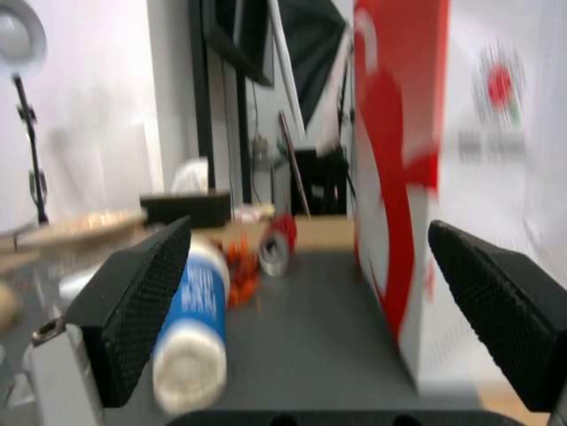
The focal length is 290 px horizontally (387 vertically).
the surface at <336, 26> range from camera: 117.3 centimeters.
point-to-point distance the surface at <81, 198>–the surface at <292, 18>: 87.4 centimeters.
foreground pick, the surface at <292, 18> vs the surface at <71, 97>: The surface at <71, 97>.
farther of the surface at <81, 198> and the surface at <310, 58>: The surface at <310, 58>.
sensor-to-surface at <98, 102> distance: 83.1 centimeters.
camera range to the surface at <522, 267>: 8.6 centimeters.
